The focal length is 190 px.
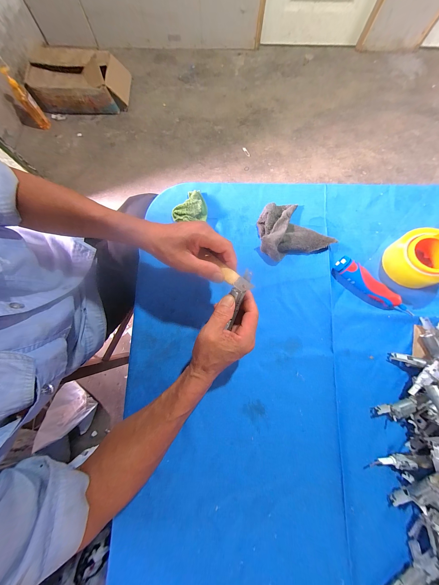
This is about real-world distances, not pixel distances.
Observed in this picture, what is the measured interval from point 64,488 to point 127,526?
0.452 ft

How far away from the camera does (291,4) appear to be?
126.0 cm

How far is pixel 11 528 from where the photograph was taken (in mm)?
179

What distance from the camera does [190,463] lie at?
30.3cm

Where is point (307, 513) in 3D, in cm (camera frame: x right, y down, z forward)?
(13.3, 33.6, 28.9)

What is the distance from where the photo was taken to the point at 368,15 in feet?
4.138

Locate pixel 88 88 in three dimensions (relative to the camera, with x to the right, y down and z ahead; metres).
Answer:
(-0.812, -1.258, 1.174)

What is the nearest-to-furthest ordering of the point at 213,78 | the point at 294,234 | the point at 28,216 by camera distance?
the point at 28,216, the point at 294,234, the point at 213,78

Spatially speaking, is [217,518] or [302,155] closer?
[217,518]

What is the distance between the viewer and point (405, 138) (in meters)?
1.218

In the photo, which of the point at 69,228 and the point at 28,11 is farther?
the point at 28,11

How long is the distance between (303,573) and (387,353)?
1.139 ft

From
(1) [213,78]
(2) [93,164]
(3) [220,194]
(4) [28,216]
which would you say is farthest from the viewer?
(1) [213,78]

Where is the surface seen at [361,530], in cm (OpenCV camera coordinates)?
(21.3, 35.8, 28.6)

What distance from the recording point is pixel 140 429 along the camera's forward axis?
0.263 metres

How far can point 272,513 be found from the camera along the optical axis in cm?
28.4

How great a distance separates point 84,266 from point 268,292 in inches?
14.49

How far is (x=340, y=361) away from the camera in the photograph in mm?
337

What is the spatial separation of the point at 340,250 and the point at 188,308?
0.333m

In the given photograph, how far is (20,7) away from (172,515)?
2608 mm

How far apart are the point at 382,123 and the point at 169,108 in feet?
4.648

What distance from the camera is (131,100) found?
1.323 m

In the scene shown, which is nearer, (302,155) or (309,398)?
(309,398)
